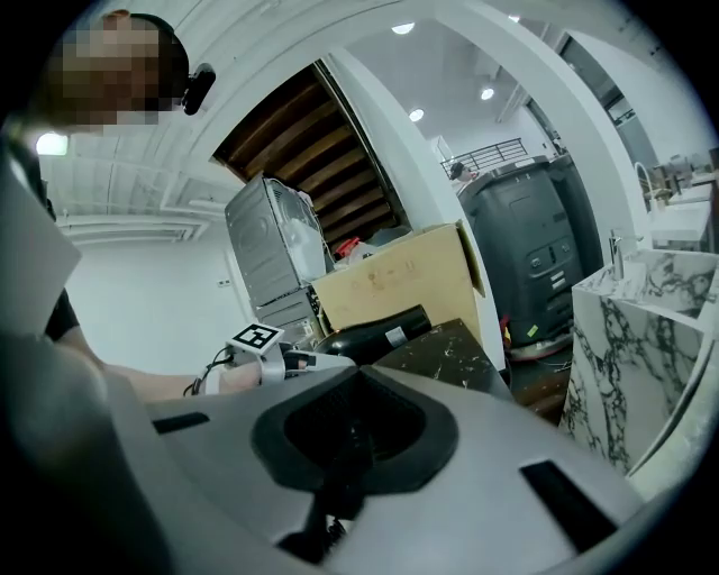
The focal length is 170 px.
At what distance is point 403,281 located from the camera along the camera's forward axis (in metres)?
0.507

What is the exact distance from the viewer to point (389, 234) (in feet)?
4.610

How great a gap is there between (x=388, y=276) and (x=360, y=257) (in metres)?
0.303

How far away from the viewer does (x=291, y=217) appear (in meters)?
1.074

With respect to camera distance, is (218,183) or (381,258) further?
(218,183)

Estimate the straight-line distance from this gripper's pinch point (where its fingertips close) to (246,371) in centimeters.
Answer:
17.2

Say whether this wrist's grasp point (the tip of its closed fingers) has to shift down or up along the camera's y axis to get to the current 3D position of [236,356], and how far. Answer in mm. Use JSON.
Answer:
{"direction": "down", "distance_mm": 56}

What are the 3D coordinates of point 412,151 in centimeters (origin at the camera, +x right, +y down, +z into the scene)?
(23.1, -59.0, 63.0)

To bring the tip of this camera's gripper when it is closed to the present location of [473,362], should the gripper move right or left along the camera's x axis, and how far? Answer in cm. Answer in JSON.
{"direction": "right", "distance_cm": 23.2}

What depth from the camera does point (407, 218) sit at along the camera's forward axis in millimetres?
2423

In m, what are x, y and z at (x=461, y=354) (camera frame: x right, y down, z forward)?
(0.221, 0.158, 0.329)

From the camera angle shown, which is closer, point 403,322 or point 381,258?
point 403,322

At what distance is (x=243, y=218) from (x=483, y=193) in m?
1.490

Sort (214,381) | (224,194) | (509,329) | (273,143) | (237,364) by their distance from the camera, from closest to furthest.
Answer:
(214,381) < (237,364) < (509,329) < (273,143) < (224,194)

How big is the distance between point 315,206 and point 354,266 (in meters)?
1.888

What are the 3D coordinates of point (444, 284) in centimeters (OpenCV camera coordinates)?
(25.3, 0.5, 48.7)

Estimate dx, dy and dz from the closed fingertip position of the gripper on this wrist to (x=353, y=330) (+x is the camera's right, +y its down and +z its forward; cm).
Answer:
(-0.6, 2.9, 17.8)

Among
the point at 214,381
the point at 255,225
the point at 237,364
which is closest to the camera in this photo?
the point at 214,381

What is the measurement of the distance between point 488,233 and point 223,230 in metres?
3.587

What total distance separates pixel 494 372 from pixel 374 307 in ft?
1.262

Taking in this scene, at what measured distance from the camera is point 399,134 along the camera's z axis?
63.2cm

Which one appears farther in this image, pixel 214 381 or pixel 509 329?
pixel 509 329

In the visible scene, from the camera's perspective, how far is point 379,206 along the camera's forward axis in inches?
89.62

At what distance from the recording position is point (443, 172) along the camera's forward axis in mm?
610

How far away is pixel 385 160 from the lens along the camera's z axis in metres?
1.595

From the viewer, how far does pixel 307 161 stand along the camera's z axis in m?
1.501

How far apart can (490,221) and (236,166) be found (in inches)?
91.26
